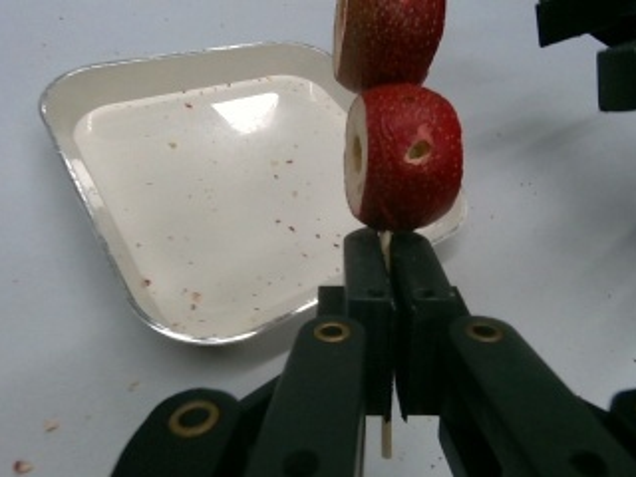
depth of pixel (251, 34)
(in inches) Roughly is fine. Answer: About 11 in.
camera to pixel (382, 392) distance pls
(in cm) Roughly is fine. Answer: About 8 cm.
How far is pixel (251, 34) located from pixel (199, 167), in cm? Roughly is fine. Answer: About 13 cm.
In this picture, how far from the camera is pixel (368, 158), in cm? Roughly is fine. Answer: About 8 cm.
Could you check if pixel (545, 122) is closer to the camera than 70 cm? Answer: Yes.
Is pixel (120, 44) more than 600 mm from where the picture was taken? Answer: No.
